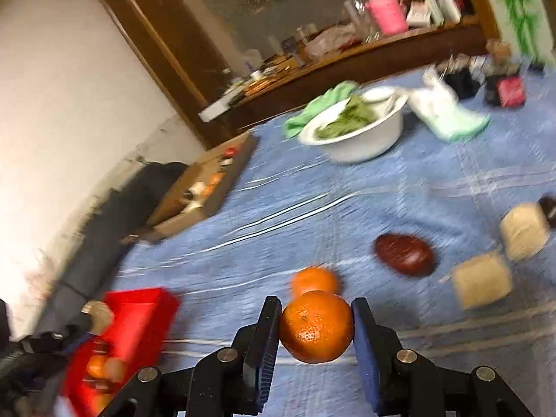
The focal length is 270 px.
Turn this picture upside down. Is the dark date-like fruit seen at x=405, y=254 then on the left or right of the mandarin seen at x=316, y=325? Answer: left
To increase the gap between the dark date-like fruit seen at x=405, y=254 and the mandarin seen at x=316, y=325 by moving only the dark date-like fruit seen at x=405, y=254, do I sweep it right or left in the image? Answer: right
Suppose a cable pulls the dark date-like fruit seen at x=405, y=254 and the mandarin seen at x=316, y=325 toward the lens at the same speed. Does the dark date-like fruit seen at x=405, y=254 arrive first? Answer: no
A rope from the camera is just long enough to reach the mandarin seen at x=316, y=325. Would it reach the dark date-like fruit seen at x=405, y=254 too? Answer: no
